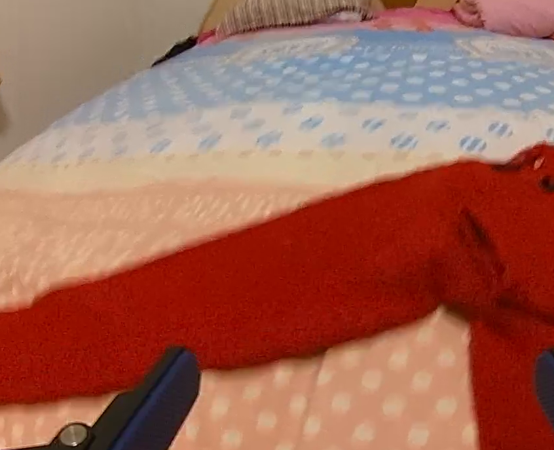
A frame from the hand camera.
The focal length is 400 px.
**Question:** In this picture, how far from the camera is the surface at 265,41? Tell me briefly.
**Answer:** Estimated at 111.5 centimeters.

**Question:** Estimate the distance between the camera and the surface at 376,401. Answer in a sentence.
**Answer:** It's 16.6 centimeters away.

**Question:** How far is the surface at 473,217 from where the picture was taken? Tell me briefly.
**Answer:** Roughly 24.2 centimeters from the viewpoint.

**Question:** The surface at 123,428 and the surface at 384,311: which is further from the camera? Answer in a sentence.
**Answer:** The surface at 384,311 is farther.

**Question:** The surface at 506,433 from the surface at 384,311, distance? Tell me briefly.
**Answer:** About 9.3 centimeters, straight-line.

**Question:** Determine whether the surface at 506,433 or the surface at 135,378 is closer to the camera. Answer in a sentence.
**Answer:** The surface at 506,433 is closer to the camera.

